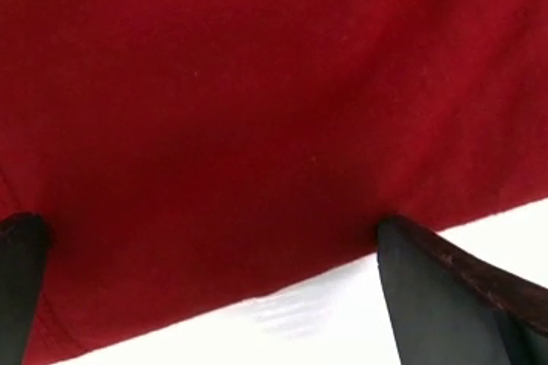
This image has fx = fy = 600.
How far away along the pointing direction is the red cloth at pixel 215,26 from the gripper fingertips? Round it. 2 centimetres more.
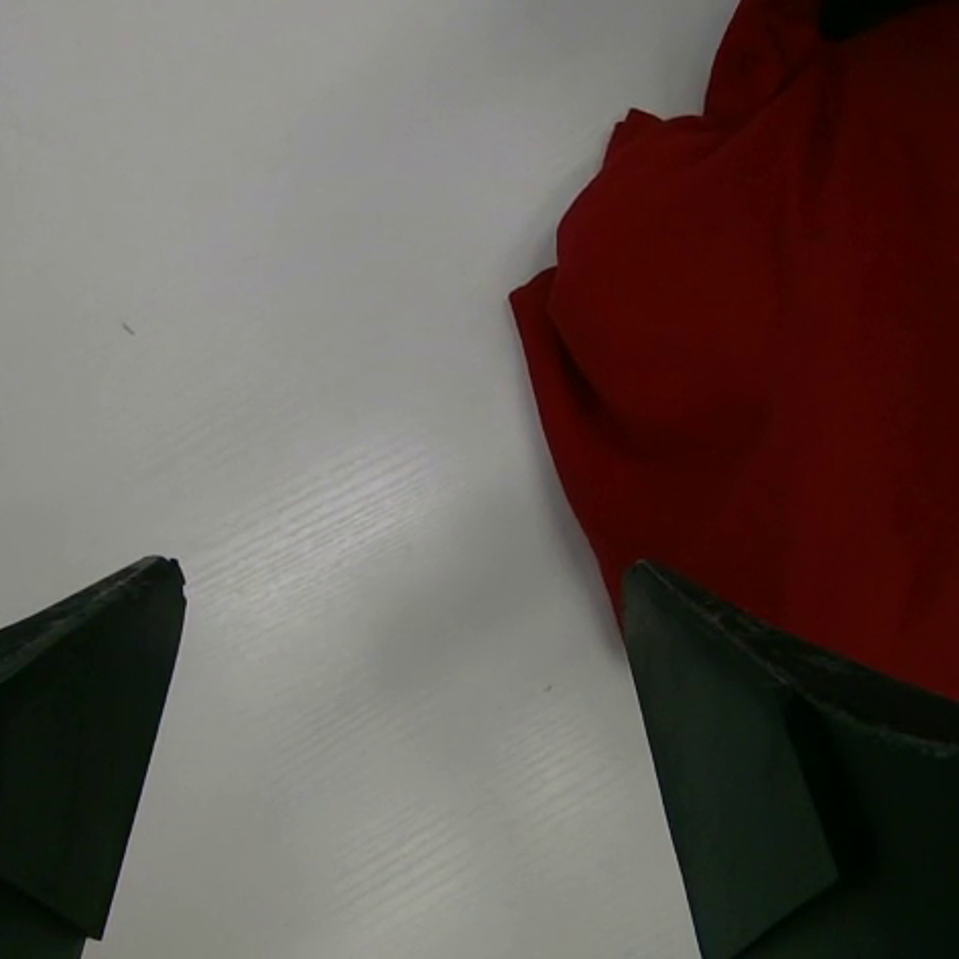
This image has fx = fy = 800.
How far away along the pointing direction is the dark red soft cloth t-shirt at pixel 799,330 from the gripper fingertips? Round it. 15 centimetres more.
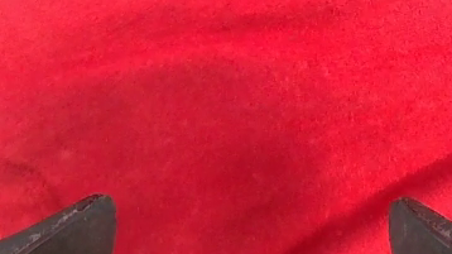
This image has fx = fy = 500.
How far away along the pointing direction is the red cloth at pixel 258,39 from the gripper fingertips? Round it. 5 centimetres more.
